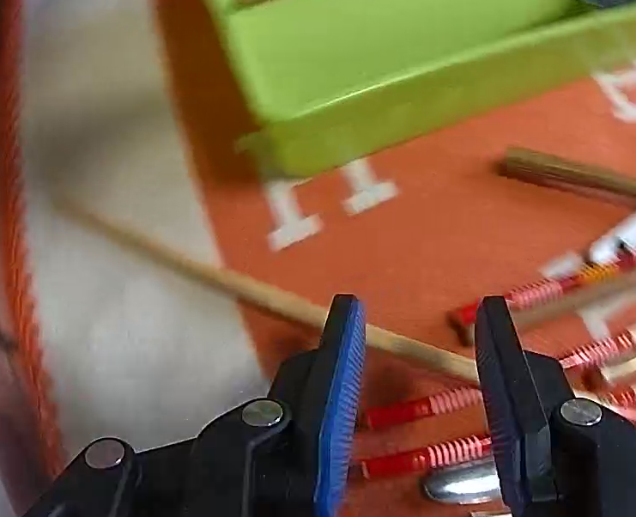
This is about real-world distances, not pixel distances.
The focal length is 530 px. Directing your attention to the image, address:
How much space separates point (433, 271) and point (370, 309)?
1.02 inches

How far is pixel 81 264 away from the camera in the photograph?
0.586 ft

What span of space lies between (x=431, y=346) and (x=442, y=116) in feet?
0.289

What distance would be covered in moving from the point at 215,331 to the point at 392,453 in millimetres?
67

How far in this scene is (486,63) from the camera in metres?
0.175

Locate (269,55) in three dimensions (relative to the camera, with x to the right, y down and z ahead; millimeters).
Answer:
(-23, -85, 212)

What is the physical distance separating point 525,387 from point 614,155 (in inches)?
6.22

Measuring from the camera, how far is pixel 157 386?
16.3 centimetres

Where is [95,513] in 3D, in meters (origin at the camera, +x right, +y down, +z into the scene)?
(-0.032, 0.036, 0.063)

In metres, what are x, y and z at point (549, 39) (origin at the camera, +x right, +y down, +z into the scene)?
(0.086, -0.082, 0.173)

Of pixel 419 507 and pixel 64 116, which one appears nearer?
pixel 419 507

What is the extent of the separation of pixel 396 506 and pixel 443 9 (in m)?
0.211

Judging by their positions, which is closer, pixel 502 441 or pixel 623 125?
pixel 502 441

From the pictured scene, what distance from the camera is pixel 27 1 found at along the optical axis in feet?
0.768

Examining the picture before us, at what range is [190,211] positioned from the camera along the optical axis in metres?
0.185

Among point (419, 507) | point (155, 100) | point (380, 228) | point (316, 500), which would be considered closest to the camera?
point (316, 500)

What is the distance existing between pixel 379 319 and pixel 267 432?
9.6 centimetres

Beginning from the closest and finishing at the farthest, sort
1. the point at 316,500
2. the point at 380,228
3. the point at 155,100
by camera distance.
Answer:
the point at 316,500
the point at 380,228
the point at 155,100

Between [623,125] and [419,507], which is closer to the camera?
[419,507]

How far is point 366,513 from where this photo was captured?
147mm

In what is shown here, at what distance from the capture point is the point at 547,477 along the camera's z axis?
6.8 cm

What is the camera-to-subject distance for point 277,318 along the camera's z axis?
17.1 cm

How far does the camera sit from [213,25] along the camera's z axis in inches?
8.68
